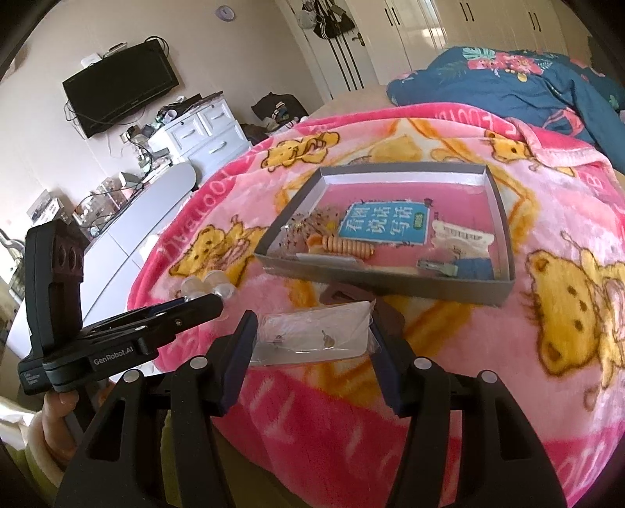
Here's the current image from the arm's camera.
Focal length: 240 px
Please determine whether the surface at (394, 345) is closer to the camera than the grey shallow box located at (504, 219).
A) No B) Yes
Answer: B) Yes
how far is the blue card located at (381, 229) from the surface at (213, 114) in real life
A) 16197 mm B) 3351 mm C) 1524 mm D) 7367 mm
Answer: C) 1524 mm
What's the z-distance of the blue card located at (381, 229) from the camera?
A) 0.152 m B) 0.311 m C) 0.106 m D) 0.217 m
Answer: B) 0.311 m
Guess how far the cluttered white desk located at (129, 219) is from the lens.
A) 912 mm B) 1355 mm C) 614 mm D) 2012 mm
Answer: A) 912 mm
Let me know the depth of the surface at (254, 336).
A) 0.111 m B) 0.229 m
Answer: A) 0.111 m
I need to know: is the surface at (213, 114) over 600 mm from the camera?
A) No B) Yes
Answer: B) Yes
